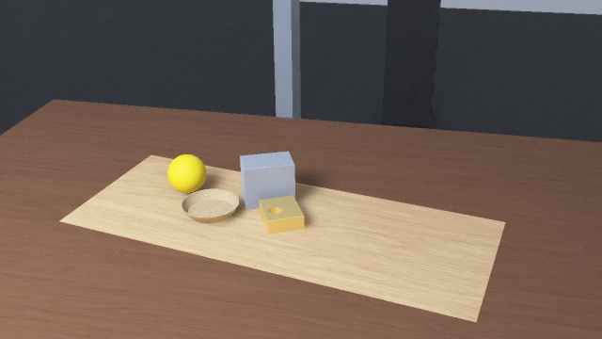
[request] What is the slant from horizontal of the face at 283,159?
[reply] 0 degrees
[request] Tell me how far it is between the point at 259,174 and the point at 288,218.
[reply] 0.09 m
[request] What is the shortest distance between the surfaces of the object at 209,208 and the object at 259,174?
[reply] 0.01 m
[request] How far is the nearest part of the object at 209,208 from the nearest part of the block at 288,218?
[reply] 0.03 m
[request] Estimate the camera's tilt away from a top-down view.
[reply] 63 degrees
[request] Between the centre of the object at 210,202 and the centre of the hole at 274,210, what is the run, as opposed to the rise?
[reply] 0.11 m
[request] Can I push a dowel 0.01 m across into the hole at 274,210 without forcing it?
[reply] Yep
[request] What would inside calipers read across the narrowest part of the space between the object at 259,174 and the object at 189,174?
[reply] 0.06 m
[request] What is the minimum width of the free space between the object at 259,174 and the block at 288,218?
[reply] 0.01 m
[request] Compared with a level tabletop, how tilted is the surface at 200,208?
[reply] 0 degrees
